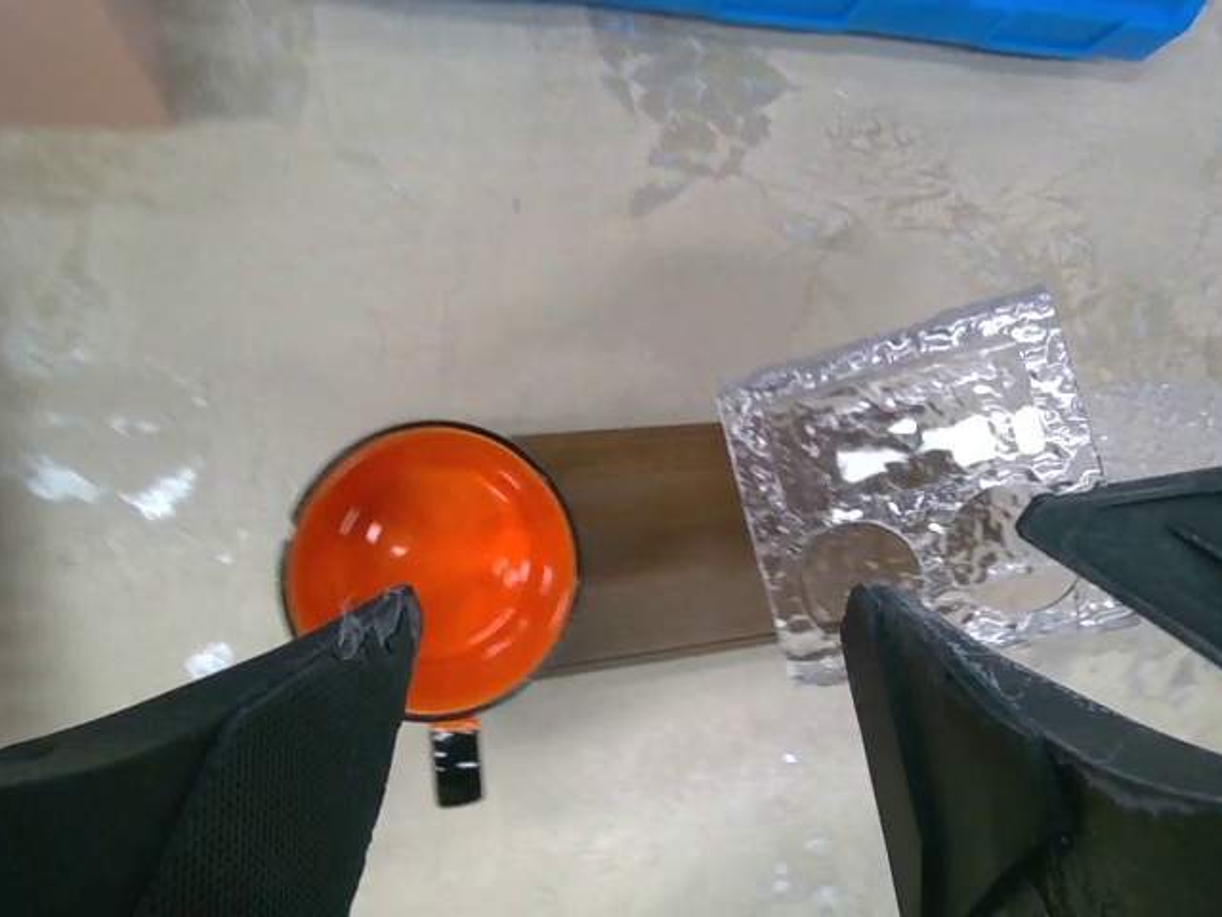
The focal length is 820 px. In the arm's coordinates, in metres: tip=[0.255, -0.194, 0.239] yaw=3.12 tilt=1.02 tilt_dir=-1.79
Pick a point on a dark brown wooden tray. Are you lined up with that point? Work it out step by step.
Dark brown wooden tray: pixel (671, 593)
Where the gripper would land if lowered straight down: (555, 600)
Error right in the picture ≈ 0.062 m
Error up in the picture ≈ 0.003 m
Picture right, in the arm's axes = (cos(yaw), sin(yaw)) = (cos(3.12), sin(3.12)) = (-1.000, 0.022)
Picture up, in the arm's axes = (-sin(yaw), cos(yaw)) = (-0.022, -1.000)
Move = error right × picture right + error up × picture up = 0.062 × (-1.000, 0.022) + 0.003 × (-0.022, -1.000) = (-0.062, -0.002) m
Goal = tip + move = (0.255, -0.194) + (-0.062, -0.002) = (0.193, -0.196) m
Distance to move = √((-0.062)² + (-0.002)²) = 0.062 m
Lined up (within 0.02 m)? 0.062 ≥ 0.02, so no
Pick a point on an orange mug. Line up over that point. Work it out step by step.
Orange mug: pixel (428, 514)
Where the gripper would land if lowered straight down: (555, 600)
Error right in the picture ≈ -0.040 m
Error up in the picture ≈ 0.033 m
Picture right, in the arm's axes = (cos(yaw), sin(yaw)) = (cos(3.12), sin(3.12)) = (-1.000, 0.022)
Picture up, in the arm's axes = (-sin(yaw), cos(yaw)) = (-0.022, -1.000)
Move = error right × picture right + error up × picture up = -0.040 × (-1.000, 0.022) + 0.033 × (-0.022, -1.000) = (0.039, -0.034) m
Goal = tip + move = (0.255, -0.194) + (0.039, -0.034) = (0.294, -0.228) m
Distance to move = √(0.039² + (-0.034)²) = 0.052 m
Already lined up (within 0.02 m)? 0.052 ≥ 0.02, so no
